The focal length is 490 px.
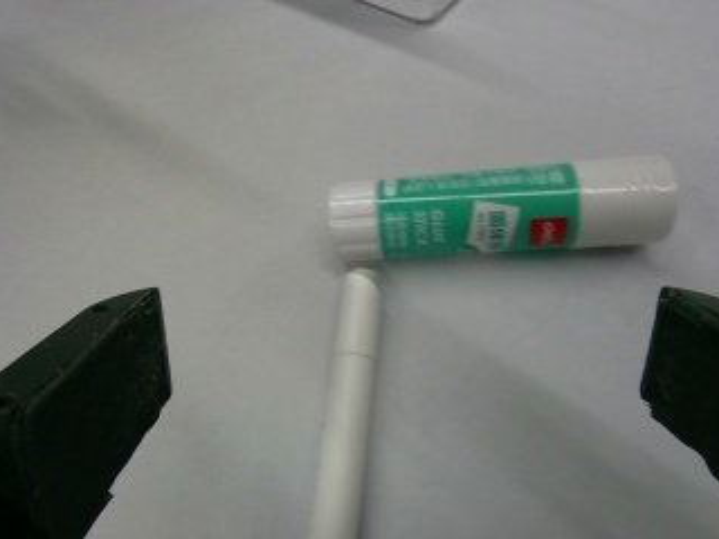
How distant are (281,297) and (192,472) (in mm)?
59

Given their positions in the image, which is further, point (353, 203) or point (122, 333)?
point (353, 203)

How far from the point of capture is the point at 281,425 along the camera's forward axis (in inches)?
5.66

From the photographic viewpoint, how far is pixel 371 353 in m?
0.14

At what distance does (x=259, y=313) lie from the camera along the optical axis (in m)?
0.16

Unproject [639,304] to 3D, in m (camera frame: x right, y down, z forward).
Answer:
(0.082, 0.010, 0.142)

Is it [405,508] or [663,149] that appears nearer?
[405,508]

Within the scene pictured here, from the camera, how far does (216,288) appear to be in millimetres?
170

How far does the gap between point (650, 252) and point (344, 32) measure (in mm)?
159

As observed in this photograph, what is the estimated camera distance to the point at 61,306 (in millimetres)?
178

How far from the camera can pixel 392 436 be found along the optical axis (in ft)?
0.45

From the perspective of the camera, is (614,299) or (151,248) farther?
(151,248)

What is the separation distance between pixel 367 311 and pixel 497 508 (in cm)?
6.3

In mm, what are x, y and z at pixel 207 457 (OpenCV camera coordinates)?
(-45, 55, 143)

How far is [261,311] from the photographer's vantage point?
6.41 inches

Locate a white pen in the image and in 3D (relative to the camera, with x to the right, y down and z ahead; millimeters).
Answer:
[351,405], at (-2, 37, 133)

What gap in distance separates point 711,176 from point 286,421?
0.16 meters

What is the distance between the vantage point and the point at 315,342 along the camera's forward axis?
0.507ft
